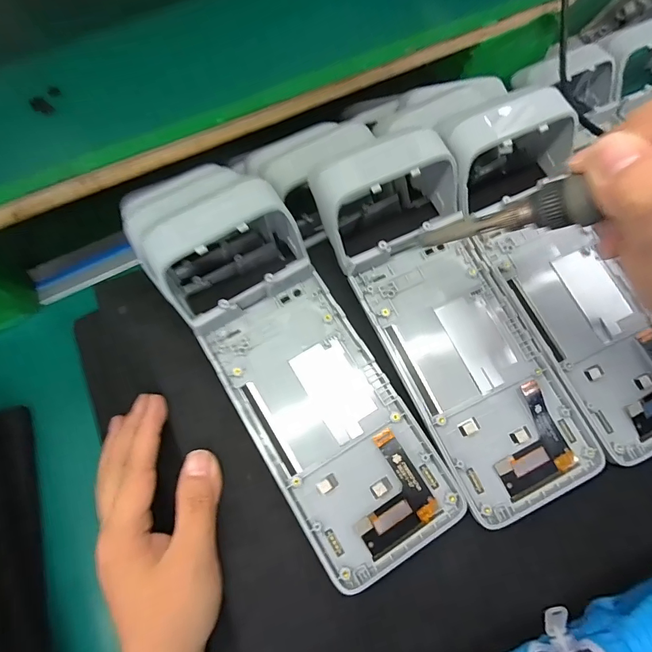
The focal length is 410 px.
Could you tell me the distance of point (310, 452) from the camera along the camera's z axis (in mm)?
227

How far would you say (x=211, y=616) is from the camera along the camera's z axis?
210 millimetres

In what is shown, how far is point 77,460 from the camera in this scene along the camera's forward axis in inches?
13.00

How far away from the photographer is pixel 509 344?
9.58 inches

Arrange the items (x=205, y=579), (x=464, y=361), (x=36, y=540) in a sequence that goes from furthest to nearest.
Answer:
(x=36, y=540), (x=464, y=361), (x=205, y=579)

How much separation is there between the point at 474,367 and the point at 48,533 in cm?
30.3

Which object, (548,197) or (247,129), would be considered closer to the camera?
(548,197)

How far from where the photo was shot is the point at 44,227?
1.208 ft

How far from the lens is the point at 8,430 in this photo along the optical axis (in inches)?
11.35

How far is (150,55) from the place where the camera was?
41.0 centimetres

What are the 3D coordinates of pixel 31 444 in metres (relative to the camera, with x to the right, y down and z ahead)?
(-0.213, 0.086, 0.300)

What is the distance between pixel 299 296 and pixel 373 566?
0.153 metres

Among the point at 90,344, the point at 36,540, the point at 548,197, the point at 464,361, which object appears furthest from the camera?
the point at 90,344

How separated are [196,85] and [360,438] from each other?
40.5 cm

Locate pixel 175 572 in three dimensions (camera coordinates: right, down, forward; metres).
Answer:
(-0.072, 0.118, 0.197)

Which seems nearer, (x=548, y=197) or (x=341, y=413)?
(x=548, y=197)

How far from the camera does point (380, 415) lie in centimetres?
23.1

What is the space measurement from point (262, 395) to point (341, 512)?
7.6cm

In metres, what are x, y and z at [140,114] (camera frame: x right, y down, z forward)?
(-0.183, -0.209, 0.408)

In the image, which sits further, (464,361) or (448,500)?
(464,361)

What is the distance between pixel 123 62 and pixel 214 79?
86 millimetres

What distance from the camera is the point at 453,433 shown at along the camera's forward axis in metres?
0.229

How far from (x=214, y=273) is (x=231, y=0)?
0.337m
